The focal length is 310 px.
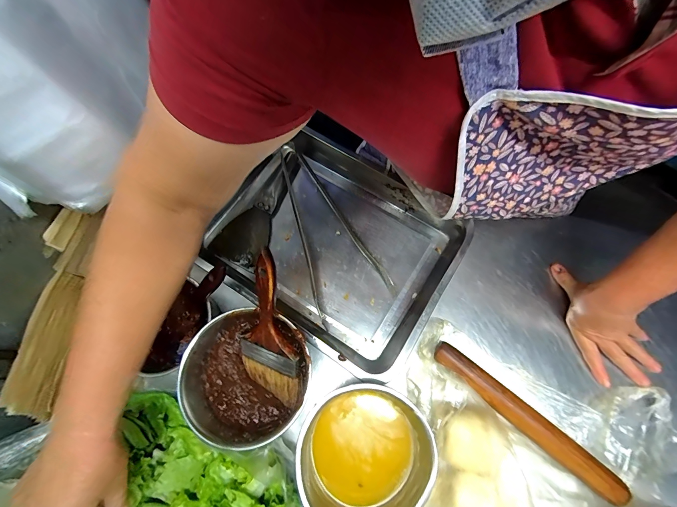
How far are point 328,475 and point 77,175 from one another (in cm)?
44.1

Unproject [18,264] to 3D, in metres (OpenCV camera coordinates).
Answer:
(-0.375, 0.013, 0.366)

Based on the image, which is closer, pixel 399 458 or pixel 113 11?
pixel 113 11

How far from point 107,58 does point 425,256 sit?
0.462 metres

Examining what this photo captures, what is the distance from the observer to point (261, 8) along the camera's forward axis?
6.30 inches

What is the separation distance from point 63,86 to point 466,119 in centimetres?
33.9

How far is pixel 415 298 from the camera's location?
49.4 centimetres

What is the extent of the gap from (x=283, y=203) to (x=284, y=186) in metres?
0.030

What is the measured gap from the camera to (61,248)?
38.6 centimetres

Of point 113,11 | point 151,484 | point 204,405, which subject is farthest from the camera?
point 204,405

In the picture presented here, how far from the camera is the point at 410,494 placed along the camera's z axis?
1.179 feet

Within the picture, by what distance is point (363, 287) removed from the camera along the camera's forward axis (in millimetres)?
508

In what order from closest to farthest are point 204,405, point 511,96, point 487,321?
point 511,96
point 204,405
point 487,321

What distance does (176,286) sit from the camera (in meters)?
0.316

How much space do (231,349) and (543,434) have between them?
42.5 cm

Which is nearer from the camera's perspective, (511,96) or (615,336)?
(511,96)

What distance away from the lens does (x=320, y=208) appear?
0.550 metres

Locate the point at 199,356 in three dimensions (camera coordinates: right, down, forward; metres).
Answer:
(-0.190, 0.141, 0.428)

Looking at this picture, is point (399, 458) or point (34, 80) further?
point (399, 458)

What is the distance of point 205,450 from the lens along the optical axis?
340 millimetres

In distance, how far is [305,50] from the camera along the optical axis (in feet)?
0.573

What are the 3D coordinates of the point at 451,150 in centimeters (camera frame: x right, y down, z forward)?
(9.8, -8.9, 27.0)

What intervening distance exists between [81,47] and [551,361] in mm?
674
